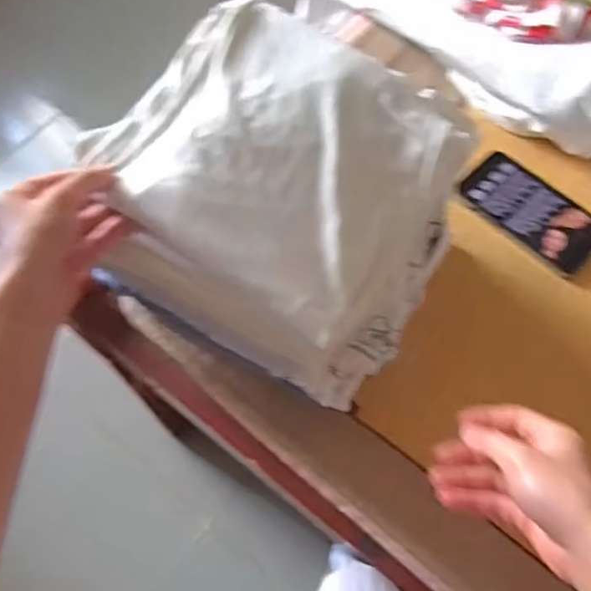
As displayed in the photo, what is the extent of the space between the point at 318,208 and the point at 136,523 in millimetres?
706

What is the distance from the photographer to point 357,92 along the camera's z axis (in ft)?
1.561

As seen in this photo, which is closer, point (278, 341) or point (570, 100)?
point (278, 341)

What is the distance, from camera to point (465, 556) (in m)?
0.521

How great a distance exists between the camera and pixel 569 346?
1.981 feet

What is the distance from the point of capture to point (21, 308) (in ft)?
1.260

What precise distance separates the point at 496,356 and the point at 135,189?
0.364 m

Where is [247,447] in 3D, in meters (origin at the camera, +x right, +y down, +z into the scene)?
(-0.042, 0.140, 0.604)

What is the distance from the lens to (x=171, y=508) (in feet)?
3.284

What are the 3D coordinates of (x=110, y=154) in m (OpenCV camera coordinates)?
(-0.129, -0.099, 0.481)

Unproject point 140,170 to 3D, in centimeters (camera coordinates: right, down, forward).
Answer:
(-10.6, -8.5, 47.1)

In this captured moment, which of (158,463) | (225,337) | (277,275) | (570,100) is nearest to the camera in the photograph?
(277,275)

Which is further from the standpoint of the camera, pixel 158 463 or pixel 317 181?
pixel 158 463

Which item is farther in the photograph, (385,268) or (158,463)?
(158,463)

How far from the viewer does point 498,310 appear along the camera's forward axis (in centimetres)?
62.2

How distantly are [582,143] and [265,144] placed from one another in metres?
0.355

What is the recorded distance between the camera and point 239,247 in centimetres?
45.3

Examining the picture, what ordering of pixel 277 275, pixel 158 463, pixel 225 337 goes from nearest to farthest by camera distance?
pixel 277 275 < pixel 225 337 < pixel 158 463

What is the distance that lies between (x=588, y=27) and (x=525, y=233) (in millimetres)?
210

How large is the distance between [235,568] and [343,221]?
0.712 metres

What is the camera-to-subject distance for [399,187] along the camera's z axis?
47.1 centimetres

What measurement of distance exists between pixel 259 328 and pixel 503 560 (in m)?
0.269

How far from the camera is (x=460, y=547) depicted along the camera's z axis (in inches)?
20.60
